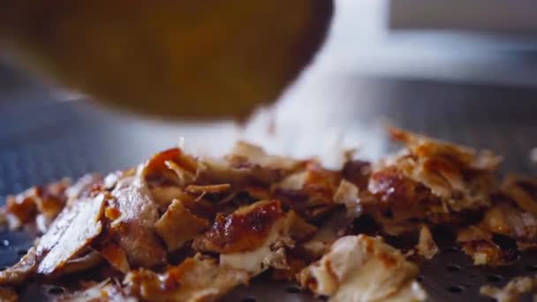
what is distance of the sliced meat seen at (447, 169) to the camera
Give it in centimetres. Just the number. 39.6
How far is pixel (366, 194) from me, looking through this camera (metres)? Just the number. 0.394
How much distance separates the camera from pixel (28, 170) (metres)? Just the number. 0.493
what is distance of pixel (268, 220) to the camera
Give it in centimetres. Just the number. 36.9
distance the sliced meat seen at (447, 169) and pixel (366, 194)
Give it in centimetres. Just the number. 3.5
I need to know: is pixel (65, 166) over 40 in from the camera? no
